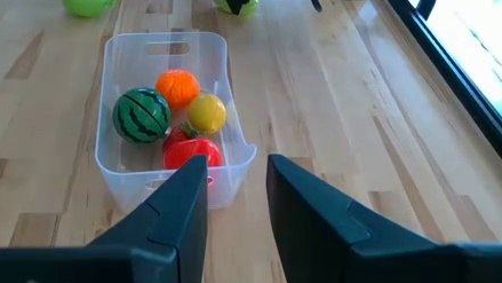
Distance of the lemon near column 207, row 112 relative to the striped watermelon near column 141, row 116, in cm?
Around 7.1 cm.
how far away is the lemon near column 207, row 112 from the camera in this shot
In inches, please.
Roughly 15.9 in from the viewpoint.
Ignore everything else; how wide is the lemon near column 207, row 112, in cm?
Best guess: 4.1 cm.
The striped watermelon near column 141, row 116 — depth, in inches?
About 15.2 in.
